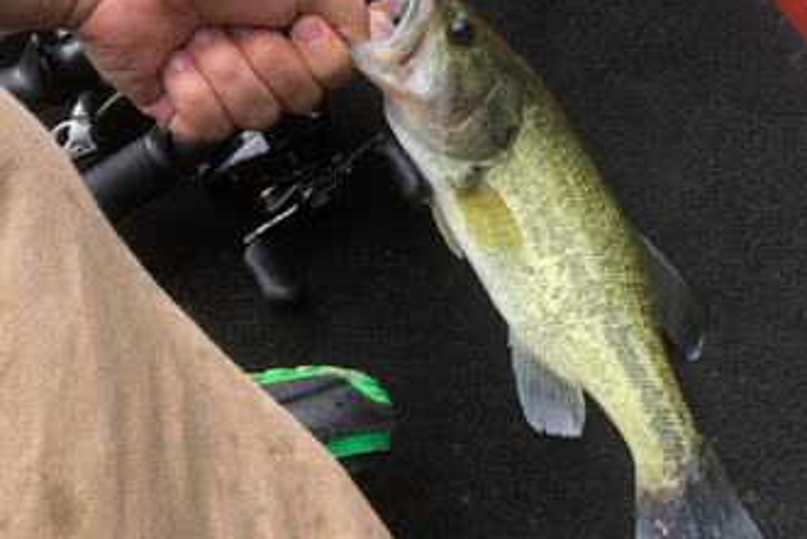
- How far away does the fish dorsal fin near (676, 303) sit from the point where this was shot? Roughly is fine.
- Around 45 cm.
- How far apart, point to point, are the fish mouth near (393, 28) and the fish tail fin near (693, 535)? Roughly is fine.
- roughly 27 cm
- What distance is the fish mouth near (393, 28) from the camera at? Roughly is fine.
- Estimated at 38 cm.
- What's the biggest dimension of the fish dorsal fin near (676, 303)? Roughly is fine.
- It measures roughly 7 cm.
